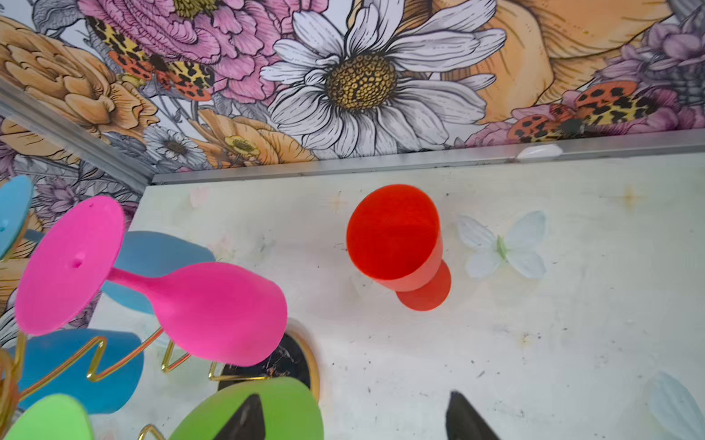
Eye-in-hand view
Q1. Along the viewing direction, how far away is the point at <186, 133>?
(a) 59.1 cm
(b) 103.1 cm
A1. (a) 59.1 cm

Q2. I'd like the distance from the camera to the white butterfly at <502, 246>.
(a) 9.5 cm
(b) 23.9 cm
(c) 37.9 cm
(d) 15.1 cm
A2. (c) 37.9 cm

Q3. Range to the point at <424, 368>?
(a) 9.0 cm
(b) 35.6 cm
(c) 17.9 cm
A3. (b) 35.6 cm

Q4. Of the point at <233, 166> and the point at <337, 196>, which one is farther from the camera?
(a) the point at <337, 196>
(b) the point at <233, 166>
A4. (b) the point at <233, 166>

